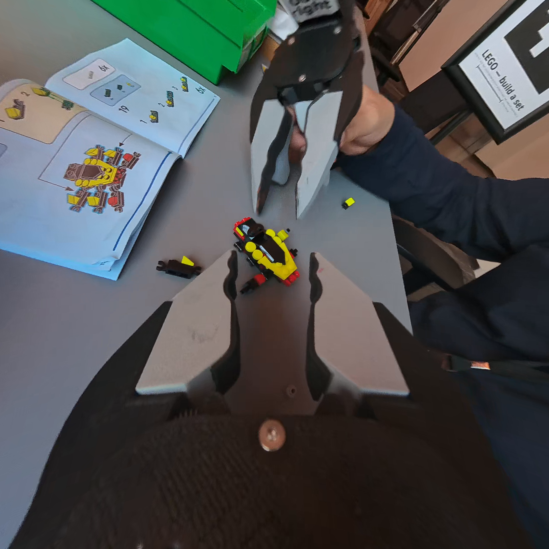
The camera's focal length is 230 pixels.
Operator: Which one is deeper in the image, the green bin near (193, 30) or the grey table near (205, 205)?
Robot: the green bin
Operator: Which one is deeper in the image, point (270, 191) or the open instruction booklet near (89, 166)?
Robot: point (270, 191)
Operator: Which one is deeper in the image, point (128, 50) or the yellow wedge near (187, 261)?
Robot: point (128, 50)
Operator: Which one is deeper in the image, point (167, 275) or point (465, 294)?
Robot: point (465, 294)
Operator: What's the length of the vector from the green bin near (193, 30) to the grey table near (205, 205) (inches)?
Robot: 8.1 inches
